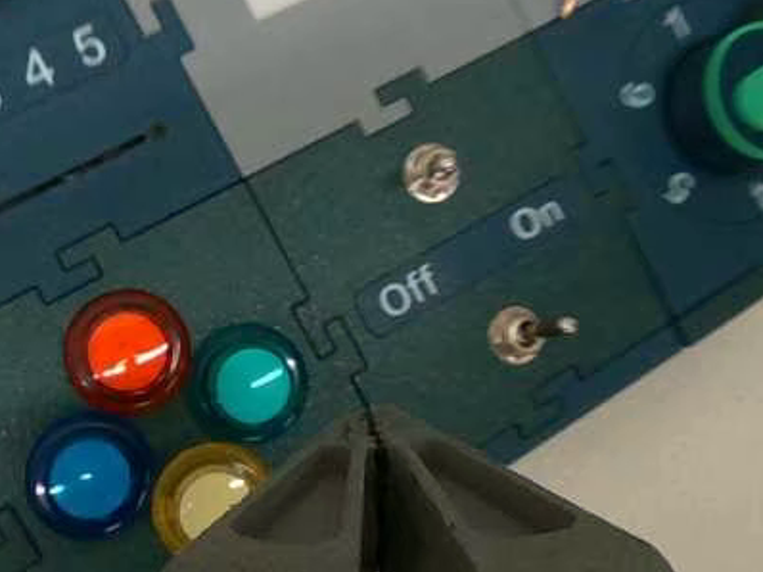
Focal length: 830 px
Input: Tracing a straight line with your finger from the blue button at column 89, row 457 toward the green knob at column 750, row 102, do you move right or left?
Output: right
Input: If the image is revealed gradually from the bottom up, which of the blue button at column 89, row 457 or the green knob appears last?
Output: the green knob
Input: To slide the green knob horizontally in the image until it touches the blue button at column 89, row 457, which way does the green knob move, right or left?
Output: left
